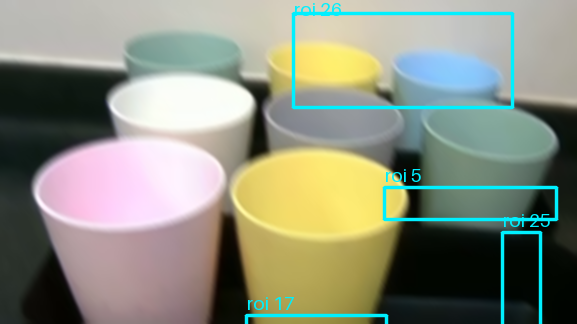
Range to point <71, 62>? 50.4 cm
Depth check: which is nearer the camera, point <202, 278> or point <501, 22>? Point <202, 278>
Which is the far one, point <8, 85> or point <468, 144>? Point <8, 85>
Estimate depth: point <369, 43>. 47.1 cm
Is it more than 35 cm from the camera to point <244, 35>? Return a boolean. True
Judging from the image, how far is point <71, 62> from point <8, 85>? 4.9 cm
